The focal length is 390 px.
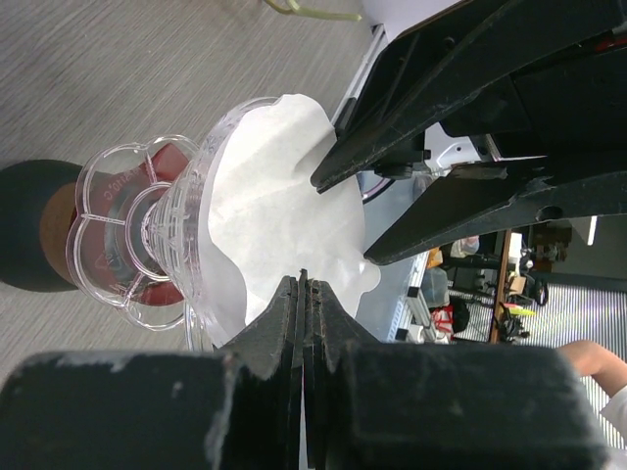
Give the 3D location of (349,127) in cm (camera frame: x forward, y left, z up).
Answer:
(17.7, -1.6, 5.0)

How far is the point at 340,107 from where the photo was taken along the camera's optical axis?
61.3cm

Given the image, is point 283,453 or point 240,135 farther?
point 240,135

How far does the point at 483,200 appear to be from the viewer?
0.169 m

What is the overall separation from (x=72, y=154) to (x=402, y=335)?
75.7 centimetres

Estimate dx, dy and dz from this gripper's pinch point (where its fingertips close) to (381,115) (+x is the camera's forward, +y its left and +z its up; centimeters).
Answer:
(1.4, -3.2, 7.0)

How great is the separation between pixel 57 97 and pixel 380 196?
0.588 m

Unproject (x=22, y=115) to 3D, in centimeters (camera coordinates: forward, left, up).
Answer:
(25.0, 19.2, 8.0)

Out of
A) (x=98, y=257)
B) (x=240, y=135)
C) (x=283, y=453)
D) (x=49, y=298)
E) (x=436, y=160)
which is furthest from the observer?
(x=436, y=160)

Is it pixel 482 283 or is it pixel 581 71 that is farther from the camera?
pixel 482 283

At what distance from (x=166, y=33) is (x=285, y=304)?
0.326 m

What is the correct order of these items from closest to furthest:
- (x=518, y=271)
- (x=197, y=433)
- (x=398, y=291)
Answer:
(x=197, y=433)
(x=398, y=291)
(x=518, y=271)

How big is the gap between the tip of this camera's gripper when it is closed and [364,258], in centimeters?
5.1

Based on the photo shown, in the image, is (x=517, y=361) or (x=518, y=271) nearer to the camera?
(x=517, y=361)

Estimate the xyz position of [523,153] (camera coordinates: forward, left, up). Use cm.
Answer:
(18.4, -10.1, 4.0)

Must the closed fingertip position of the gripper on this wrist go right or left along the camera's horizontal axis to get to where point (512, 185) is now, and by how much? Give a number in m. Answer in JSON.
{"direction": "right", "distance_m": 0.088}

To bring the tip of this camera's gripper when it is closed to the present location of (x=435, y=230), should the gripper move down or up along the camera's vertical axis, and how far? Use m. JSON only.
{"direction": "up", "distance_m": 0.021}

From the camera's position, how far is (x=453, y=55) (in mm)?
132

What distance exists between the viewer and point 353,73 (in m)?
0.643

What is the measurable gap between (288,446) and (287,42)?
507mm

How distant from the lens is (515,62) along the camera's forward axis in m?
0.127

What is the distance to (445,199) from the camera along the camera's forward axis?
188mm

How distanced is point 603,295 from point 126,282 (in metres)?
4.785

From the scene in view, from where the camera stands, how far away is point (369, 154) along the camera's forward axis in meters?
0.158

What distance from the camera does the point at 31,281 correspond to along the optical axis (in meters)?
0.253

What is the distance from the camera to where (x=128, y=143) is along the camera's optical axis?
0.314 metres
